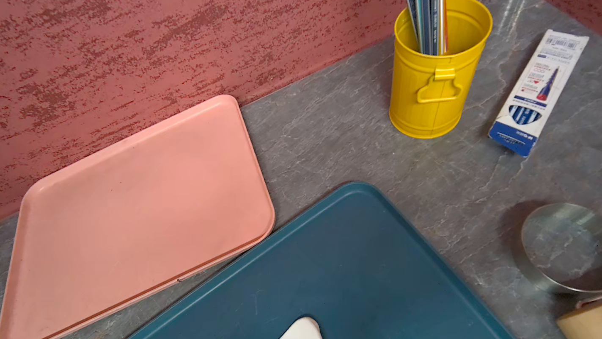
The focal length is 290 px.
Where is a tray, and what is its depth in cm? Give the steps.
Position in the image: (155, 209)
Opposite edges: (7, 278), (256, 160)
Size in the image = √((256 − 7)² + (278 − 160)²) = 276 px
Real size ≈ 38.1 cm
Distance = focal length × real size / size in the image = 290 × 38.1 / 276 = 40.0 cm
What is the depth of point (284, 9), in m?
0.406
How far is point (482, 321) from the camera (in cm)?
26.6
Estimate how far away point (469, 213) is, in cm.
31.6
